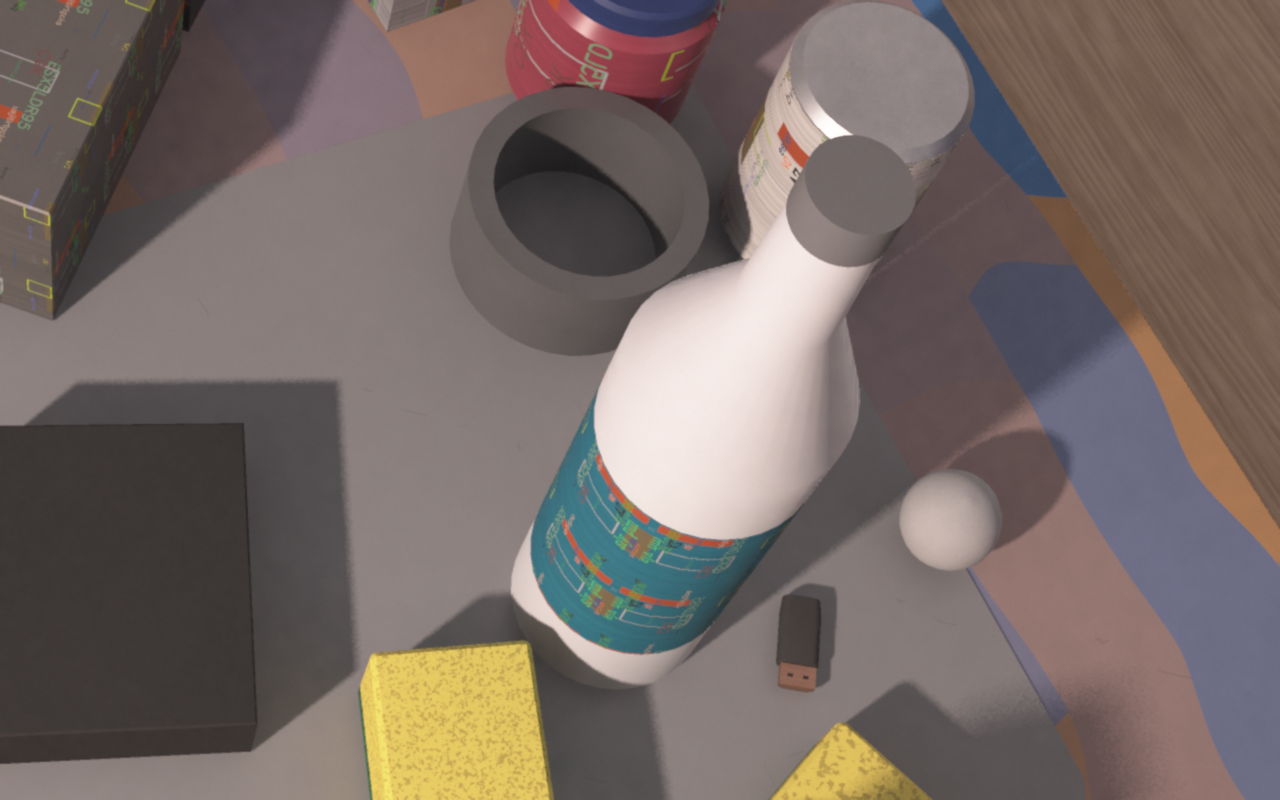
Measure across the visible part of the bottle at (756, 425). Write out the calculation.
True size ~ 7.3 cm
Edge pixels: (614, 356), (833, 463)
Size in the image = sqrt((833 - 614)**2 + (463 - 356)**2) = 244 px
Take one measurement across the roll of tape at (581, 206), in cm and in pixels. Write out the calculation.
True size ~ 10.6 cm
Edge pixels: (515, 339), (634, 101)
Size in the image = sqrt((634 - 515)**2 + (339 - 101)**2) = 266 px
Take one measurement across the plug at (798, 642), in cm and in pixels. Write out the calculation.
True size ~ 3.7 cm
Edge pixels: (795, 690), (801, 596)
Size in the image = sqrt((801 - 795)**2 + (690 - 596)**2) = 94 px
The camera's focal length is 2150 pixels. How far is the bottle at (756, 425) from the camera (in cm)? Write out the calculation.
Depth = focal length * true size / size in the image = 2150 * 7.3 / 244 = 64.3 cm
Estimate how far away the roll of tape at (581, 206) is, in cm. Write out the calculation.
Depth = focal length * true size / size in the image = 2150 * 10.6 / 266 = 85.7 cm
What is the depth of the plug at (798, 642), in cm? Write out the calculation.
Depth = focal length * true size / size in the image = 2150 * 3.7 / 94 = 84.6 cm
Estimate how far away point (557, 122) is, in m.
0.86
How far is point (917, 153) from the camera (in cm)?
80.4
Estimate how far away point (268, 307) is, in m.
0.84
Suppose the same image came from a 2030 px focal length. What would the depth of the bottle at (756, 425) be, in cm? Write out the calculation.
Depth = focal length * true size / size in the image = 2030 * 7.3 / 244 = 60.7 cm
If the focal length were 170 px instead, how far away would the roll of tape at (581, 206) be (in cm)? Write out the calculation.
Depth = focal length * true size / size in the image = 170 * 10.6 / 266 = 6.8 cm
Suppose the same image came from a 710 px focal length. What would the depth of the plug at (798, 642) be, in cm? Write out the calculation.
Depth = focal length * true size / size in the image = 710 * 3.7 / 94 = 27.9 cm
